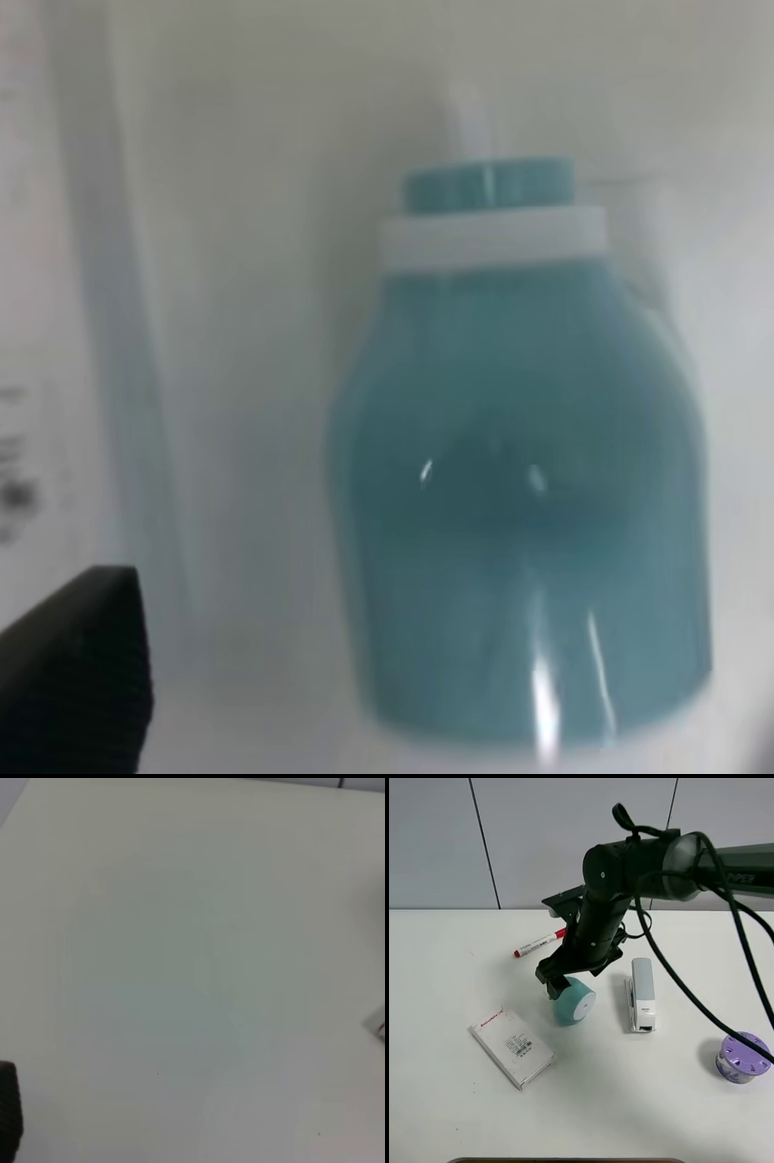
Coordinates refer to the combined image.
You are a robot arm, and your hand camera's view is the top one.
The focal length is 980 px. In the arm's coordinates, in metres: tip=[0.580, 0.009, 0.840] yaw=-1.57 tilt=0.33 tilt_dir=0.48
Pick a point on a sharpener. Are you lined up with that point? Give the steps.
Sharpener: pixel (519, 482)
Going straight down, the gripper lands at: (535, 487)
Gap right in the image ≈ -0.003 m
Gap up in the image ≈ 0.001 m
Image right, in the arm's axes = (cos(yaw), sin(yaw)) = (cos(-1.57), sin(-1.57)) = (0.001, -1.000)
Image up, in the arm's axes = (-sin(yaw), cos(yaw)) = (1.000, 0.001)
Move = gap right × image right + gap up × image up = -0.003 × (0.001, -1.000) + 0.001 × (1.000, 0.001) = (0.001, 0.003) m
Target = tip + move = (0.580, 0.009) + (0.001, 0.003) = (0.581, 0.012) m
Length of the move = √(0.001² + 0.003²) = 0.003 m
Lined up (within 0.02 m)? 0.003 < 0.02, so yes
